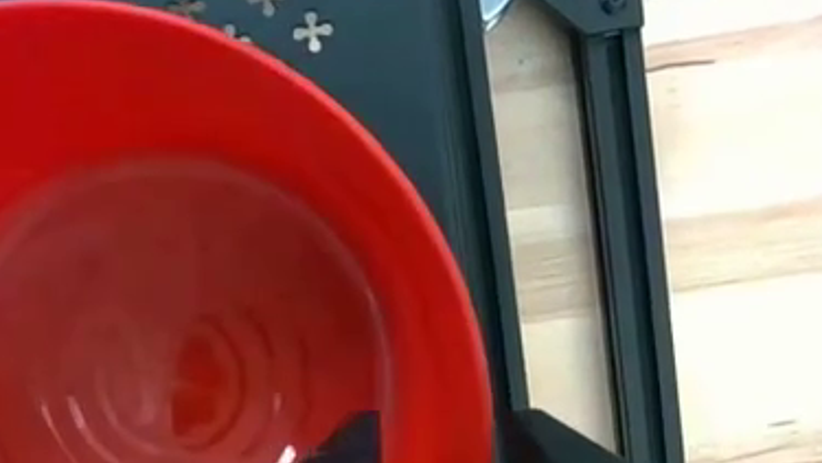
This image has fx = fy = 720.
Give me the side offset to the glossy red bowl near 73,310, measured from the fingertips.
75 millimetres left
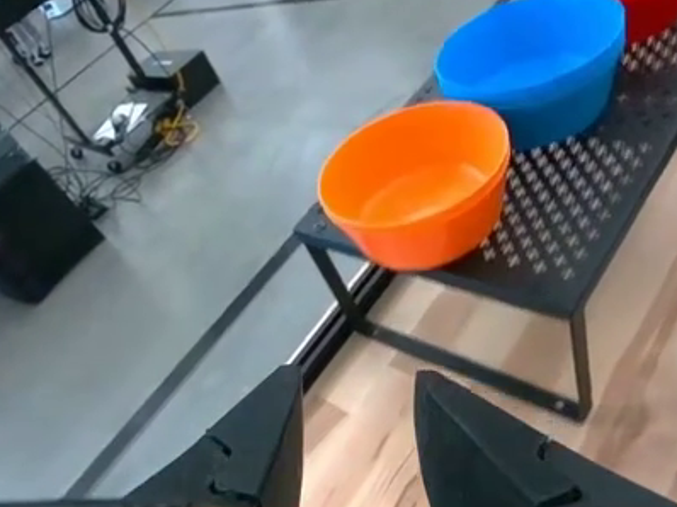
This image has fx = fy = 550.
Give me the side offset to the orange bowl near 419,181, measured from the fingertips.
63 millimetres right
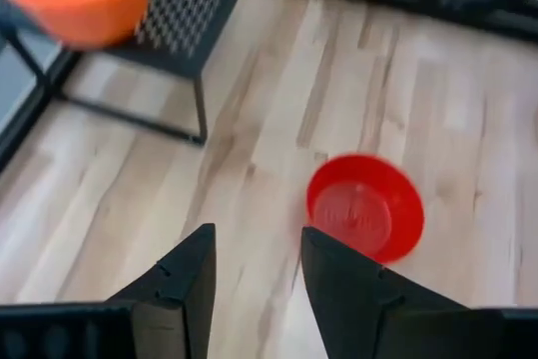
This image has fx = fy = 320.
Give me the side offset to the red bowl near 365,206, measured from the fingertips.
140 millimetres right
